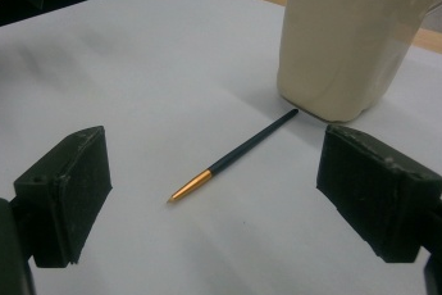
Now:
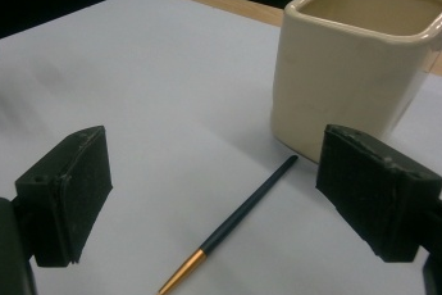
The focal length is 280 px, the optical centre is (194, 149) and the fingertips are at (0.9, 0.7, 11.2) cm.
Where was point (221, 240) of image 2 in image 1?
[225, 166]
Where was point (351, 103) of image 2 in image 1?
[342, 56]
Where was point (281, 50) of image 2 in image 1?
[286, 15]
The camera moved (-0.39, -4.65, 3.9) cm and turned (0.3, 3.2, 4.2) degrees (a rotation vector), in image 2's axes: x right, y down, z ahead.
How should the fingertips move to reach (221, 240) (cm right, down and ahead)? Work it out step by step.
Same point in image 1: (225, 166)
Lens distortion: small
With the camera's turn undone = (225, 166) rotated by (-0.3, -3.2, -4.2) degrees = (210, 166)
Parallax in y = 166 - 240 = -74 px
Pixels from centre = 166 - 149 = 17 px
Depth = (focal length × move down - pixels from centre × move ahead) / parallax = (280 × (-4.65) - 17 × 3.9) / (-74) = (-1302 - 66.3) / (-74) = -1368.3 / (-74) = 18.5 cm
Right of the camera = (x - centre x) × depth / focal length = (221 - 194) × 18.5 / 280 = 1.8 cm
Down from the camera = (y - centre y) × depth / focal length = (240 - 149) × 18.5 / 280 = 6.0 cm
Offset = (right, down, depth) - fingertips = (1.8, 6.0, 18.5) - (0.9, 0.7, 11.2) = (0.9, 5.3, 7.3) cm
Between the fingers? no
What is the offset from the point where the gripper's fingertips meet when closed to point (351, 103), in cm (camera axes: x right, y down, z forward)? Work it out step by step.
Same point in image 1: (342, 56)
Lens distortion: small
With the camera's turn undone = (342, 56) rotated by (-0.3, -3.2, -4.2) degrees = (315, 50)
Parallax in y = 50 - 103 = -53 px
Pixels from centre = 50 - 149 = -99 px
Depth = (focal length × move down - pixels from centre × move ahead) / parallax = (280 × (-4.65) - (-99) × 3.9) / (-53) = (-1302 - (-386.1)) / (-53) = -915.9 / (-53) = 17.3 cm
Right of the camera ≈ 9.9 cm
Down from the camera ≈ -2.9 cm
Offset = (right, down, depth) - fingertips = (9.9, -2.9, 17.3) - (0.9, 0.7, 11.2) = (9.0, -3.6, 6.1) cm
Between the fingers? no
